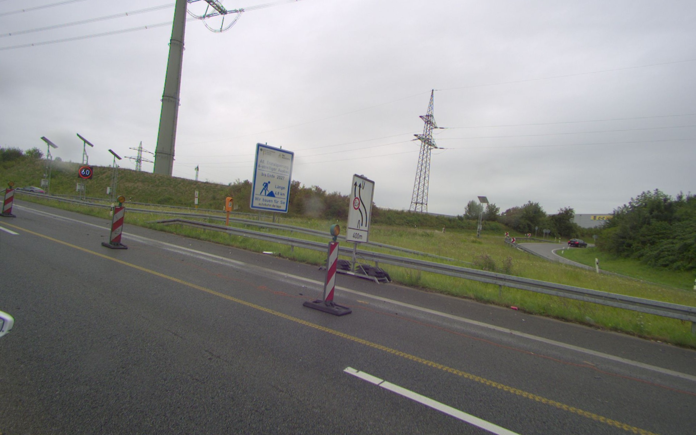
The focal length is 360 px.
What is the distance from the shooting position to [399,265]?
1167cm

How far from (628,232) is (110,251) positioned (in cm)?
4651

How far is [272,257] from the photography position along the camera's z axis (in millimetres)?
13607

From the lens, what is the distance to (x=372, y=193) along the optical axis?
38.7ft

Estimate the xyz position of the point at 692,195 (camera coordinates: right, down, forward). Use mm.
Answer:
(41922, -3684, 43788)

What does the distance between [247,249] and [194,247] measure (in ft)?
7.38

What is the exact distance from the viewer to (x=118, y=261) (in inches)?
329

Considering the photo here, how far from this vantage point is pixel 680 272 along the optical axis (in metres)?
29.3

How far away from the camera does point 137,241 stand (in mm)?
12655

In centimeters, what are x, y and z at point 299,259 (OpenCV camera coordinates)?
(-186, 113, 1325)

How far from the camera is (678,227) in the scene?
34613mm

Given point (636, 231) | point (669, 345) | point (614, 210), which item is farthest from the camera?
point (614, 210)

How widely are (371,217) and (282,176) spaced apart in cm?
1449

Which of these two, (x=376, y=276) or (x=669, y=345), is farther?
(x=376, y=276)

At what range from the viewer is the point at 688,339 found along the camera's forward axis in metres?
7.29

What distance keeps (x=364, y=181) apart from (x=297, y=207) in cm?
5285

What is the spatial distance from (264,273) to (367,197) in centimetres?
417

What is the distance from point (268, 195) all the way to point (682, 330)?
69.5 ft

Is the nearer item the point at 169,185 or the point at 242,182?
the point at 169,185

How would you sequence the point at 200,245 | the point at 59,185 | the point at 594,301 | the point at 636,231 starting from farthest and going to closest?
1. the point at 59,185
2. the point at 636,231
3. the point at 200,245
4. the point at 594,301

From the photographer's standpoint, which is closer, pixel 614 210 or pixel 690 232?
pixel 690 232

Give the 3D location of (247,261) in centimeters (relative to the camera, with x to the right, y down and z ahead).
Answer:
(-324, 103, 1133)

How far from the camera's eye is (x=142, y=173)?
214 feet
